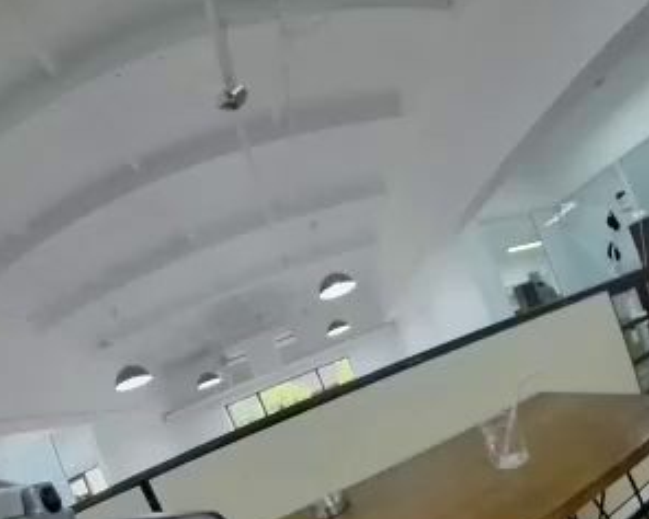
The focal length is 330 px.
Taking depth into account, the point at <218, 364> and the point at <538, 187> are 6.24m apart.
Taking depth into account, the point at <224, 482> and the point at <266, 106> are 3.35m apart.
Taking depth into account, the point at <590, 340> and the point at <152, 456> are 7.46m apart.
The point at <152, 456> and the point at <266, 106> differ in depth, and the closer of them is the point at <266, 106>.
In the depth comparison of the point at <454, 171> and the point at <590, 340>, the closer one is the point at <590, 340>.
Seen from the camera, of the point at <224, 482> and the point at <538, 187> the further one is the point at <538, 187>.
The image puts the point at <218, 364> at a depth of 6.37m.
